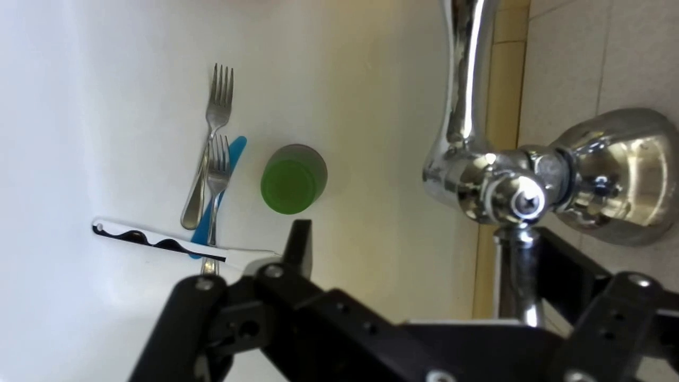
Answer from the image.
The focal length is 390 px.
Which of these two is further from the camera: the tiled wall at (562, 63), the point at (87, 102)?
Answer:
point at (87, 102)
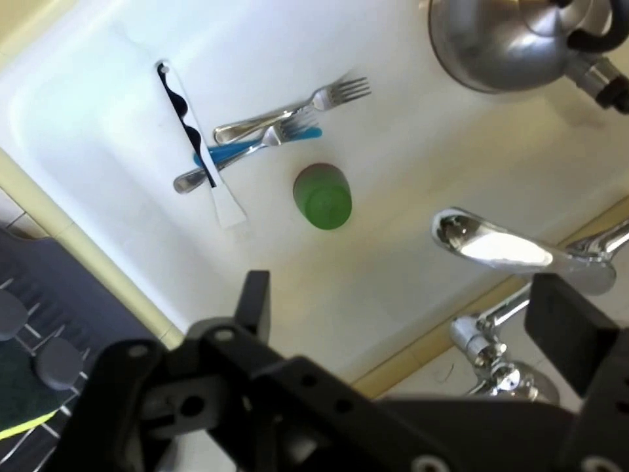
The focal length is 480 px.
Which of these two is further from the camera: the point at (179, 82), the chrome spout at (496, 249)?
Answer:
point at (179, 82)
